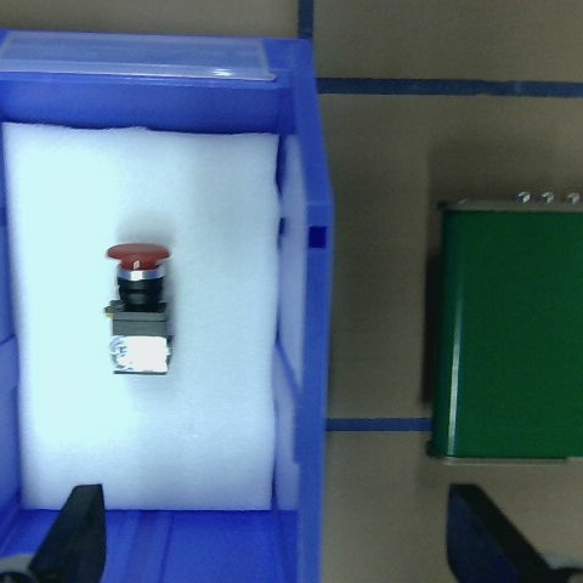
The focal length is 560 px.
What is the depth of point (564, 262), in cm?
32.7
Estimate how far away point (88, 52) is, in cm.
31.2
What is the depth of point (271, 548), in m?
0.35
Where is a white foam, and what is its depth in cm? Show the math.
Location: (184, 437)
Opposite edges: (137, 507), (141, 129)
Apparent size = sqrt((141 - 137)^2 + (507 - 129)^2) = 378 px
Actual size ≈ 25.1 cm
Depth = focal length * actual size / apparent size = 560 * 25.1 / 378 = 37.2 cm
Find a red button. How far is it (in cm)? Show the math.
Location: (135, 255)
Opposite edges: (108, 256), (168, 256)
Apparent size = 168 - 108 = 60 px
Actual size ≈ 3.4 cm
Depth = focal length * actual size / apparent size = 560 * 3.4 / 60 = 31.7 cm
